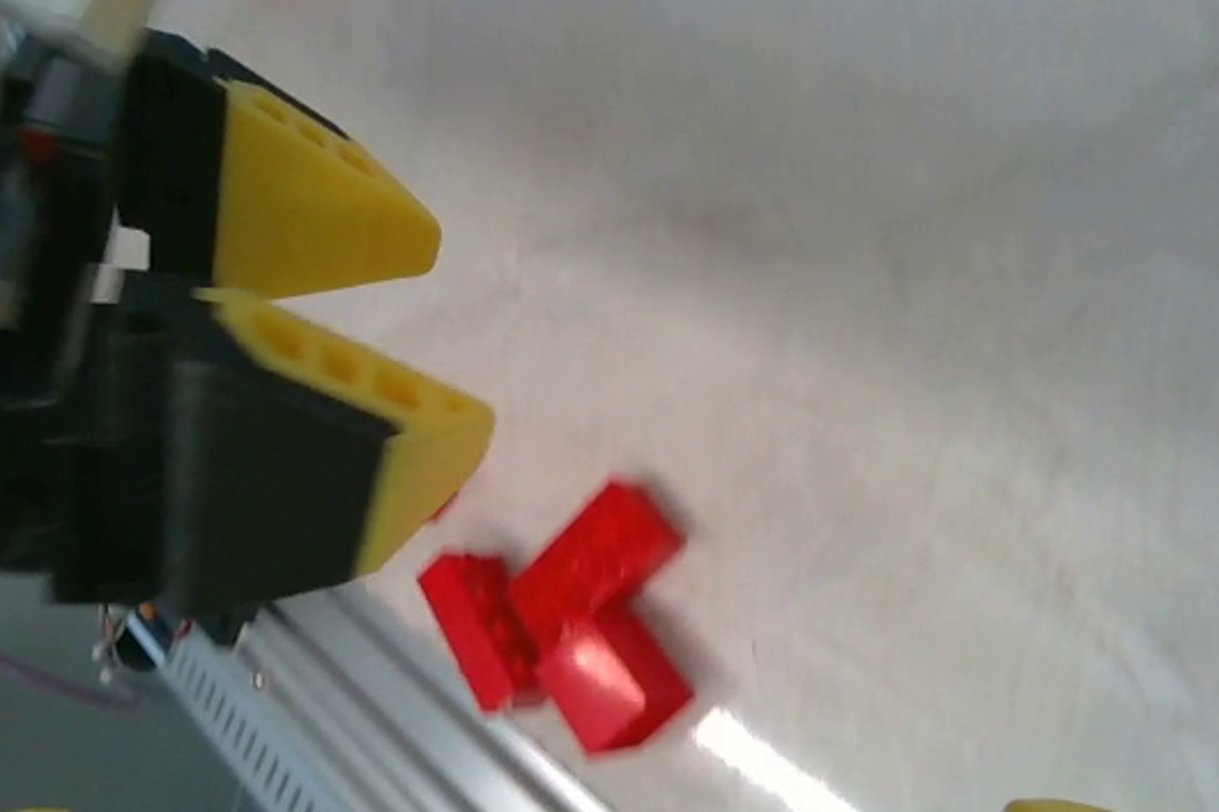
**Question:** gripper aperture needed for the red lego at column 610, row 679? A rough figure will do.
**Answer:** 41 mm

